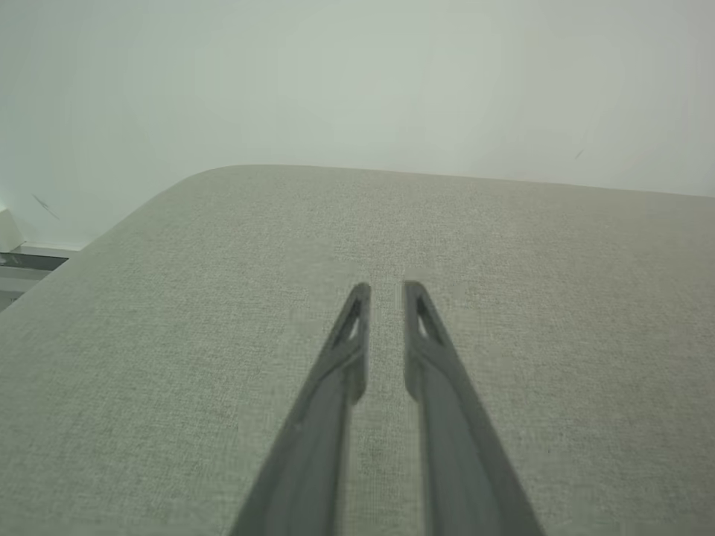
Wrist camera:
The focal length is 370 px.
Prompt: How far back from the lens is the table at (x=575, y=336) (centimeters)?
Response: 22

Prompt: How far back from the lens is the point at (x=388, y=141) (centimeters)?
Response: 63

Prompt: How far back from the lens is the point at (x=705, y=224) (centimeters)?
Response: 34

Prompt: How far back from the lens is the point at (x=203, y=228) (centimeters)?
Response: 36

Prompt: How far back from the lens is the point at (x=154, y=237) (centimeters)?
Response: 35

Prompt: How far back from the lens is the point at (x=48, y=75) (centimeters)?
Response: 65

